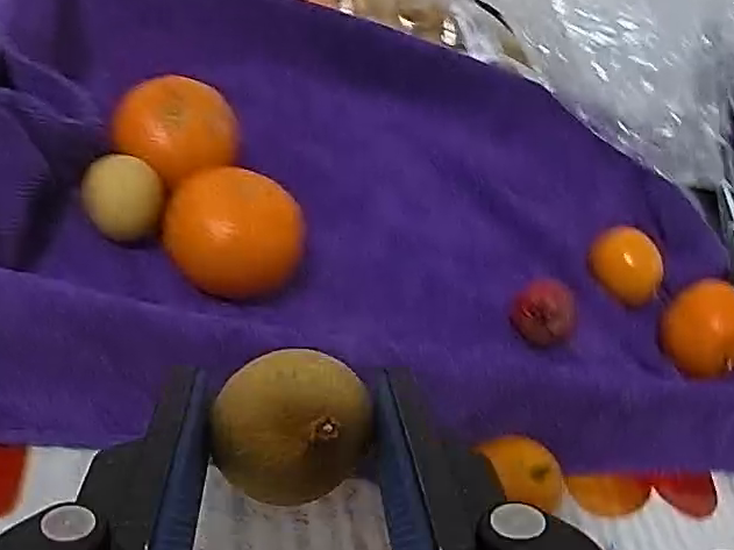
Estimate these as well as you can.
If the robot picked up the small yellowish fruit located at (123,195), which horizontal direction would it need to carry it to reach the purple towel located at (418,143)? Right.
To place the small red fruit located at (542,314) at the horizontal centre of the image, should we move it left or right? Left.
The round brown-green fruit located at (292,434) is fixed in place; which horizontal direction should the small yellowish fruit located at (123,195) be shifted to reach it? Right.
Does the round brown-green fruit located at (292,434) need to move down or up in the image so that it reaches the small yellowish fruit located at (123,195)? Up.
Relative to where the small yellowish fruit located at (123,195) is, is the purple towel located at (418,143) closer to the lens or farther from it? Farther.
To place the purple towel located at (418,143) at the small red fruit located at (542,314), would a person move it down or up in the picture? Down.
Does the width of the small yellowish fruit located at (123,195) fall short of 1.8 inches? Yes.
The small red fruit located at (542,314) is fixed. To meet it, should the round brown-green fruit located at (292,434) go farther from the camera or closer to the camera? Reply with one of those two words. Farther.
